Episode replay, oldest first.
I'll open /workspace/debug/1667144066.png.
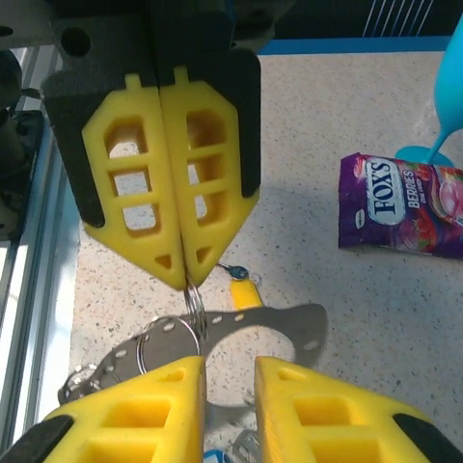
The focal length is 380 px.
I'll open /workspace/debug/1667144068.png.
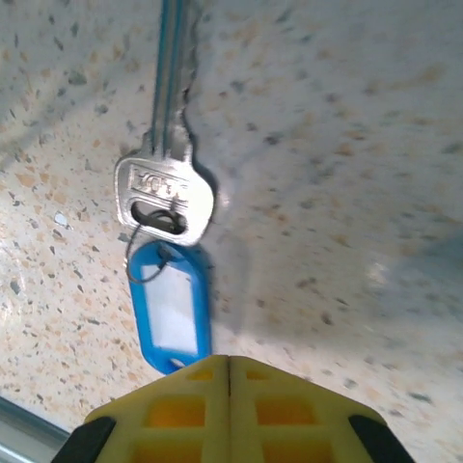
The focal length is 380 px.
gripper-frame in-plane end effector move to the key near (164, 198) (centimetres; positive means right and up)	[-2, 4]
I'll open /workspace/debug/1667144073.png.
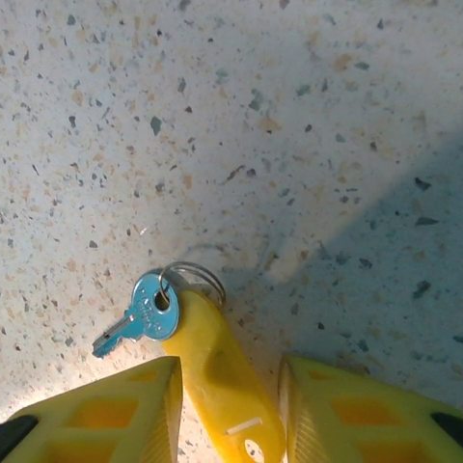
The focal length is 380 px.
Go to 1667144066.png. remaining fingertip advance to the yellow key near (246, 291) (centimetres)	21
